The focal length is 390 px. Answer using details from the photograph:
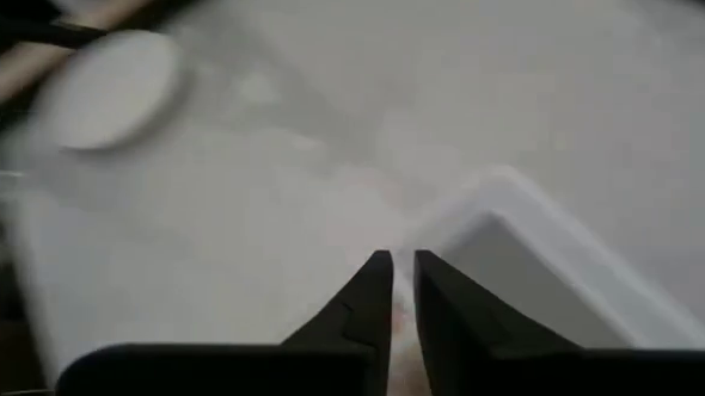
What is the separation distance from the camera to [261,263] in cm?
36.9

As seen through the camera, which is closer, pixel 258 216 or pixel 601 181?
pixel 601 181

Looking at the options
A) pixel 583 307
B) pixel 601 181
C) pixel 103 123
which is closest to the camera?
pixel 583 307

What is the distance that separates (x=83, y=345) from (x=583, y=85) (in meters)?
0.55

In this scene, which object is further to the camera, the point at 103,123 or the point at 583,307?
the point at 103,123

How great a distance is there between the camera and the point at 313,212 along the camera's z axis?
1.243 ft

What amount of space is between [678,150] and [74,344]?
0.58m

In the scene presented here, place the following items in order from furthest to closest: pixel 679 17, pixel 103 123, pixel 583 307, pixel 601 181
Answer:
pixel 103 123 → pixel 679 17 → pixel 601 181 → pixel 583 307

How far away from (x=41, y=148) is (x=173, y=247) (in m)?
0.29

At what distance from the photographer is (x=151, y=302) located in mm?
378

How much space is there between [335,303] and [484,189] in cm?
30.3

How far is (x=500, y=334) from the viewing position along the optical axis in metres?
0.06

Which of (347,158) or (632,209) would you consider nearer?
(632,209)

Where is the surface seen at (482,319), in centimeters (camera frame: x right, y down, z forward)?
(2.2, 2.1, 6.5)

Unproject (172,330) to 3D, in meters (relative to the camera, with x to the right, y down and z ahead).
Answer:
(-0.165, 0.123, 0.359)

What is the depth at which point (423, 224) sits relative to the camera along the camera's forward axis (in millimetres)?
345

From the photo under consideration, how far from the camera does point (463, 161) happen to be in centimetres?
36.4

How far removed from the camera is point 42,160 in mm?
515

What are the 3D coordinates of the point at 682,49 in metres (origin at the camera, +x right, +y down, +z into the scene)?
(0.320, -0.144, 0.358)

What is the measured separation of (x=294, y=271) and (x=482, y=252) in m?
0.17

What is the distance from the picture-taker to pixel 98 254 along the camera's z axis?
1.380 ft

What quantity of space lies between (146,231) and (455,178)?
32.8 centimetres

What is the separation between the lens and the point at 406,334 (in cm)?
26.8
